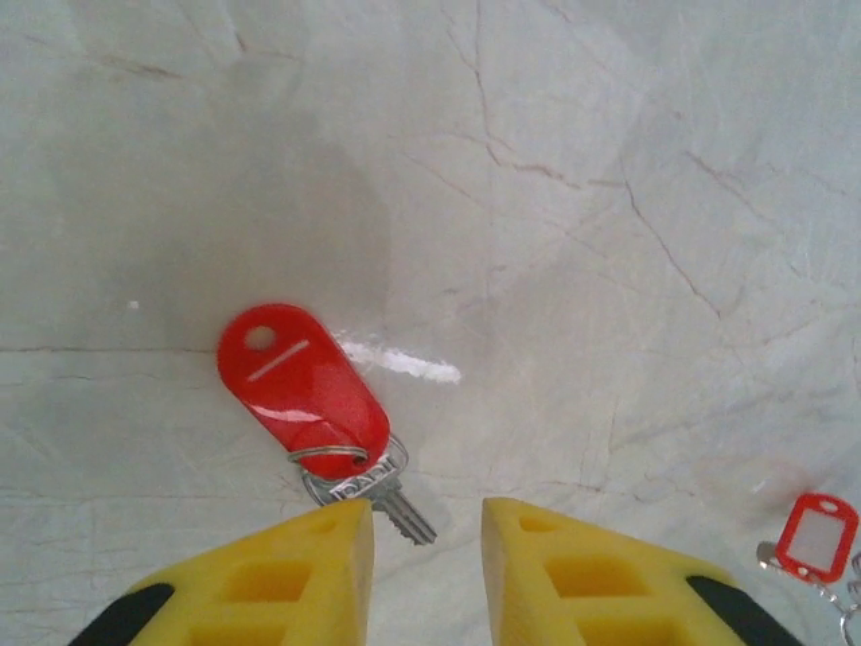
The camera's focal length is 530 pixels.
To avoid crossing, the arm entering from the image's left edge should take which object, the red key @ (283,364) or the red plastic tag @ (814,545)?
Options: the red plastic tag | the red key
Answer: the red key
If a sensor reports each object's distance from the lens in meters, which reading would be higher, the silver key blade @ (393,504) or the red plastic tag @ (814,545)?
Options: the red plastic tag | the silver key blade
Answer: the red plastic tag
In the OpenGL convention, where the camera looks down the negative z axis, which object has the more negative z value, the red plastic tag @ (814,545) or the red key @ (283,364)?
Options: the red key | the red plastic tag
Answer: the red plastic tag
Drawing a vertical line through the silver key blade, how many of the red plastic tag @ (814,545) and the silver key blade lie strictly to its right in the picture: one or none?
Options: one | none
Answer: one
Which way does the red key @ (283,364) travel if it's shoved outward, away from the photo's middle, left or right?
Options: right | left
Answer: left
